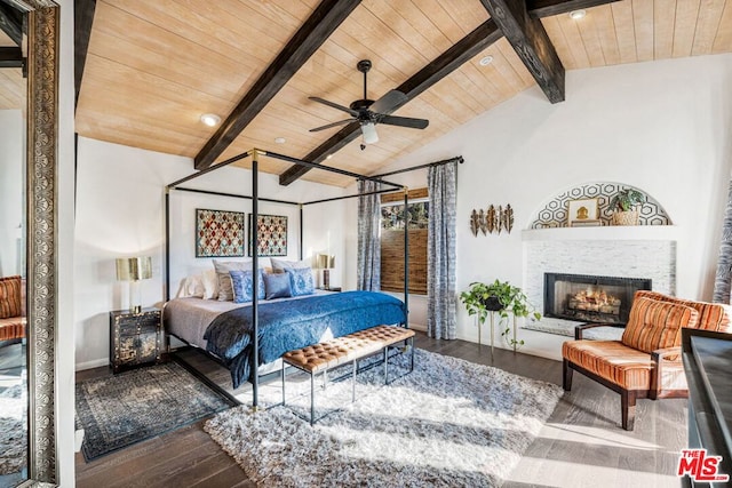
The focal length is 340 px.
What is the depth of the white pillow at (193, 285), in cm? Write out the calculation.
Endpoints: (195, 274), (195, 297)
Actual size ≈ 29.1 cm
Apparent size = 297 - 274 = 23 px
Depth = focal length * actual size / apparent size = 340 * 29.1 / 23 = 430.2 cm
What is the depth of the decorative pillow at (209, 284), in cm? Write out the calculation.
Endpoints: (208, 269), (211, 299)
Actual size ≈ 37.5 cm
Apparent size = sqrt((211 - 208)^2 + (299 - 269)^2) = 30 px
Depth = focal length * actual size / apparent size = 340 * 37.5 / 30 = 425.0 cm
